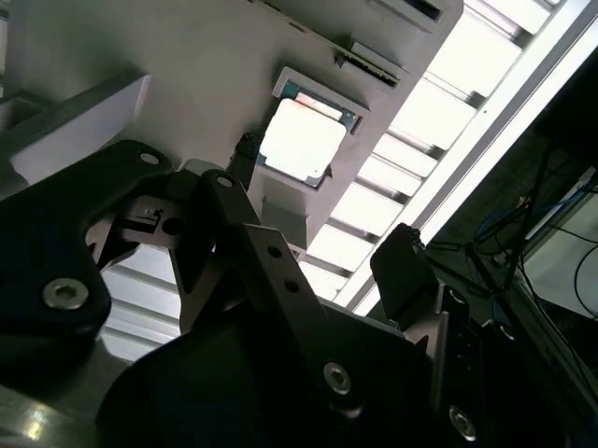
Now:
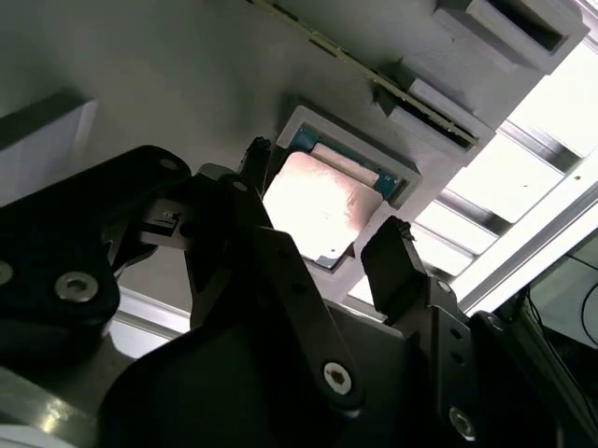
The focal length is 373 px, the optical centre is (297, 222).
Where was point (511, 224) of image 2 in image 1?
[445, 151]
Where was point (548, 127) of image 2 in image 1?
[458, 76]
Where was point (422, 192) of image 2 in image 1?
[375, 126]
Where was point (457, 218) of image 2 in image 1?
[405, 148]
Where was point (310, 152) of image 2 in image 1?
[294, 99]
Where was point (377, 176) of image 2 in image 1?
[340, 113]
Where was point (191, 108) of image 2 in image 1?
[213, 75]
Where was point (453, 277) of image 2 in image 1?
[410, 197]
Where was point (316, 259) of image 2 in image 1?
[304, 179]
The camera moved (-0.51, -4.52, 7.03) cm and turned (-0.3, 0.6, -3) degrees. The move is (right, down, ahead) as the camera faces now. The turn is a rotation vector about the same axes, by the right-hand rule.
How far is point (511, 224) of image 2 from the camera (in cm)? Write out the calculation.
Match in image 1: (445, 151)
Lens distortion: small
Corrected for the turn = (445, 151) rotated by (0.3, -0.6, 3) degrees = (444, 157)
Shift in x = 444 - 511 = -67 px
Pixels from centre = 444 - 297 = 147 px
Depth = (focal length * move right - pixels from centre * move ahead) / shift = (373 * (-0.51) - 147 * 7.03) / (-67) = (-190.23 - 1033.41) / (-67) = -1223.64 / (-67) = 18.3 cm
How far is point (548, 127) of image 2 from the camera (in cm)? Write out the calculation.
Match in image 1: (458, 76)
Lens distortion: small
Corrected for the turn = (458, 76) rotated by (0.3, -0.6, 3) degrees = (461, 83)
Shift in x = 461 - 548 = -87 px
Pixels from centre = 461 - 297 = 164 px
Depth = (focal length * move right - pixels from centre * move ahead) / shift = (373 * (-0.51) - 164 * 7.03) / (-87) = (-190.23 - 1152.92) / (-87) = -1343.15 / (-87) = 15.4 cm
